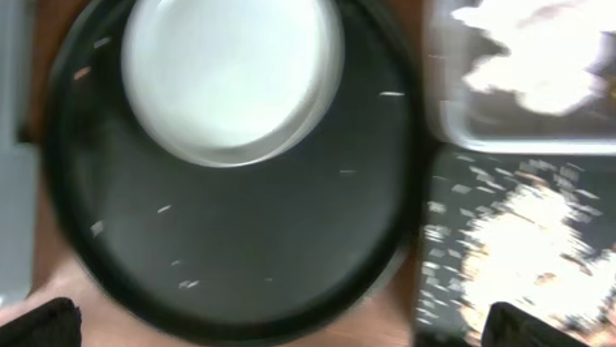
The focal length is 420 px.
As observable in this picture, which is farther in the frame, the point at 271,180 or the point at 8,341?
the point at 271,180

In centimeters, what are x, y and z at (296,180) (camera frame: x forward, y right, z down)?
(37.5, -1.1, 0.6)

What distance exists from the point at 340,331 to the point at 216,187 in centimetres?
17.2

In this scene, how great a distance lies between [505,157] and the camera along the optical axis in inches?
13.57

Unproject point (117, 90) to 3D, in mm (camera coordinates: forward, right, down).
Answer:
(397, -185, -80)

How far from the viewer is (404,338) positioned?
0.37 meters

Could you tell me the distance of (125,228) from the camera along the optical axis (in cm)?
40.9

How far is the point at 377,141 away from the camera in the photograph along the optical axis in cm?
36.1

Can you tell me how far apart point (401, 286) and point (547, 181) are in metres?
0.14

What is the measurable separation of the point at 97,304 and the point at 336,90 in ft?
1.06

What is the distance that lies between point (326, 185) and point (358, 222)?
42 mm

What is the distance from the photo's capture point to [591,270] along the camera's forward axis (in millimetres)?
340

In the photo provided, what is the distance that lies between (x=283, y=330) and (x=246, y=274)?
0.195ft

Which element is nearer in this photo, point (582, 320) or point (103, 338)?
point (582, 320)

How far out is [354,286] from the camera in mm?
367

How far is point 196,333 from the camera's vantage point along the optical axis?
0.40 m

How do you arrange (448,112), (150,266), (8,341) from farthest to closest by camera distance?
(150,266) > (448,112) > (8,341)

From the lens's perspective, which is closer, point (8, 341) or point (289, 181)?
point (8, 341)

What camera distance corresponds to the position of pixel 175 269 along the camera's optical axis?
403 mm

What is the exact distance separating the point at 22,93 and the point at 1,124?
48 mm

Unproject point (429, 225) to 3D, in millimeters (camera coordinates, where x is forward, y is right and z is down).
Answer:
(358, 99, 42)

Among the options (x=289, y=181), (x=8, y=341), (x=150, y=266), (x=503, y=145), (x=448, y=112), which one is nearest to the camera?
(x=8, y=341)

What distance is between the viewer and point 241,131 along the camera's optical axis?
14.88 inches
